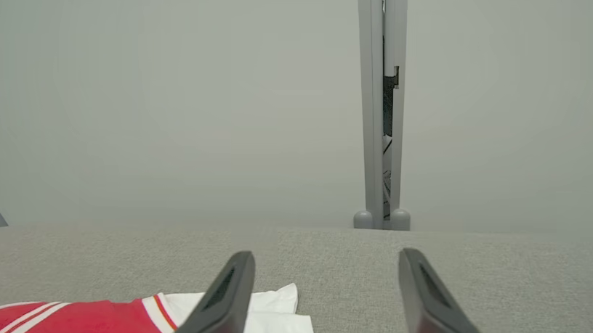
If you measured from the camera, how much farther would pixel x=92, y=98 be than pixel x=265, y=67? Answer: 4.3in
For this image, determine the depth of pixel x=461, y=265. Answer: 12.9in
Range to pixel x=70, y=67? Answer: 28.9in
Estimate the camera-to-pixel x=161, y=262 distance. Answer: 15.2in
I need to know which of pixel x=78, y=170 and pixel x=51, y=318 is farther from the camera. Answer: Pixel x=78, y=170
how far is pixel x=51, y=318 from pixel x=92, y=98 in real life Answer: 23.7in
